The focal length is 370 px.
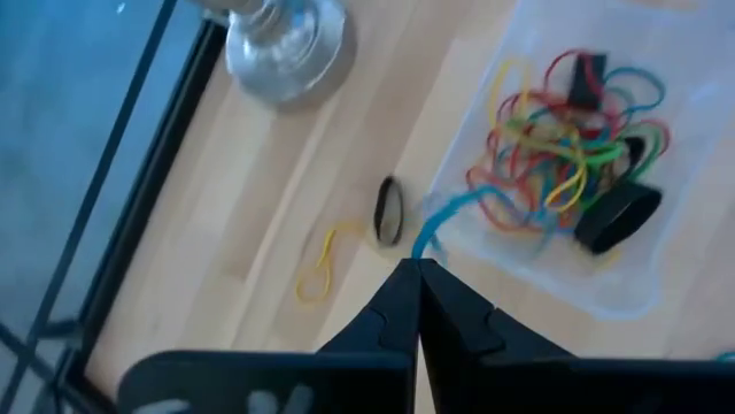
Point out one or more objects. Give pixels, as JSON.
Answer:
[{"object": "blue rubber band", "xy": [443, 212]}]

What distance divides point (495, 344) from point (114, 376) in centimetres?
48.4

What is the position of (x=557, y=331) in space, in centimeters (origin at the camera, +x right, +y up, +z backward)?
(14.2, -9.1, -28.1)

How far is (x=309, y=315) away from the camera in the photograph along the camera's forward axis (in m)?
0.34

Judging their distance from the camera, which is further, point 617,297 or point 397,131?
point 397,131

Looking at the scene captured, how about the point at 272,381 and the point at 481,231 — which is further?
the point at 481,231

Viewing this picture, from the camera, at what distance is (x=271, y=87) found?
1.134 feet

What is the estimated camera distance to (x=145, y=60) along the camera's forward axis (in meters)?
0.48

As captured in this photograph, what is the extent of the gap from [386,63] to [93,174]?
42.4 cm

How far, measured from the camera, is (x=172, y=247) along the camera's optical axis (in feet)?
1.31

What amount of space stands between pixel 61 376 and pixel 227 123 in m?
0.35

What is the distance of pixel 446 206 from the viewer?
1.039ft

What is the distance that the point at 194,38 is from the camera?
0.41 meters

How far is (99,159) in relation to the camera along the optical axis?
49.3 centimetres

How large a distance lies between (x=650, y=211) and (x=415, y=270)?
22.8 centimetres

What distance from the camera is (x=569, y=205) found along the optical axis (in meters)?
0.27

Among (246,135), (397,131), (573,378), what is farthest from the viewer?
(246,135)

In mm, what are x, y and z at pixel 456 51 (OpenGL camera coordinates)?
(76, 143, -330)
